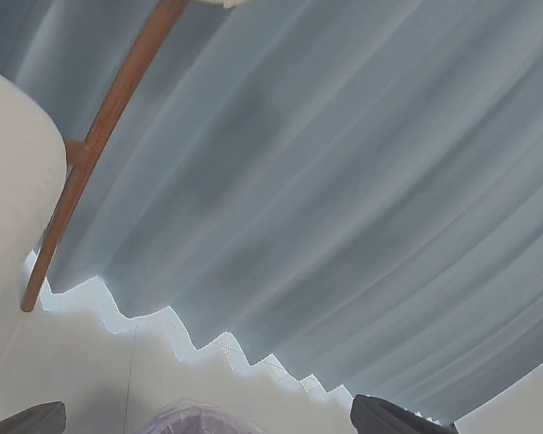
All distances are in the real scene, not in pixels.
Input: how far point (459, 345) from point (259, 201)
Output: ~0.963 m
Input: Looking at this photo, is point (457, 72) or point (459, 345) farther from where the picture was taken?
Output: Point (459, 345)
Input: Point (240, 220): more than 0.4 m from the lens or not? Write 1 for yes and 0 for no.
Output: 1
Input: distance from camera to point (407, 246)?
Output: ~0.686 m
